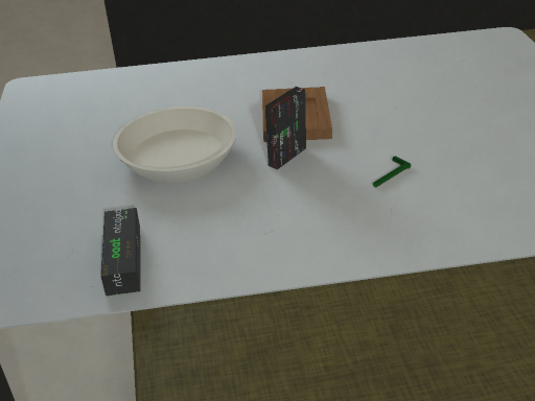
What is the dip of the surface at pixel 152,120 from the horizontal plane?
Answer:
~61 degrees
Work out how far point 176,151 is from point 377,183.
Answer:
~8 inches
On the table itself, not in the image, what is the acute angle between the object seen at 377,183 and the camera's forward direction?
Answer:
~50 degrees
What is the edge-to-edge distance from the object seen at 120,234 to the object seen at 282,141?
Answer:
~6 inches
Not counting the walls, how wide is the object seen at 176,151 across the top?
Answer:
~4 inches
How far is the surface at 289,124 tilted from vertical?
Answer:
~0 degrees
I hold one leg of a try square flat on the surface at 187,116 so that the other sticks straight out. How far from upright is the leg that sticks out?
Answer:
~60 degrees
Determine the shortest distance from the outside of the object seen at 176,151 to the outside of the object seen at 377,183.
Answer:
~5 inches
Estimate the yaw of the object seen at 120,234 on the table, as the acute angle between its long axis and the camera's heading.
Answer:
~7 degrees
